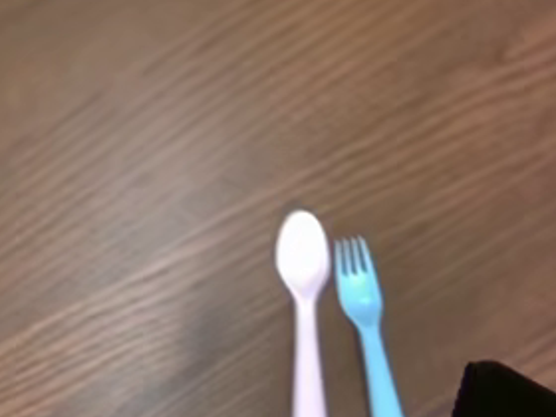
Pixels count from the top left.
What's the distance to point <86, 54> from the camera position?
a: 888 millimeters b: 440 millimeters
b

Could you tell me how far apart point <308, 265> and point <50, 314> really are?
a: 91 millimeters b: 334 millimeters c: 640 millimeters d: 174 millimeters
d

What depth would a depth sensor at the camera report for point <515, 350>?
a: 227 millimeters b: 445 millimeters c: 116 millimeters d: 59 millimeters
b

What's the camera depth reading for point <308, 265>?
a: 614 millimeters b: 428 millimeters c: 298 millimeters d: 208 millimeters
b

